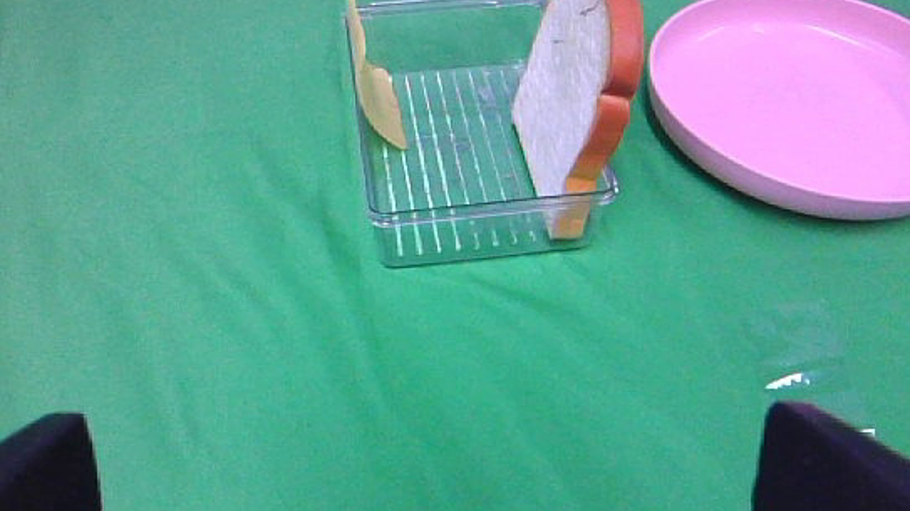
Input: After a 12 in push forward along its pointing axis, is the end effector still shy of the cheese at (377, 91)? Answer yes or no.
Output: yes
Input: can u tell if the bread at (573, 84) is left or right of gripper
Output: right
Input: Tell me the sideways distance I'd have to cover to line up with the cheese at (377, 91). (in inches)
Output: left: 1.0 in
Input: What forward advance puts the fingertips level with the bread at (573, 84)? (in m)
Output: 0.338 m
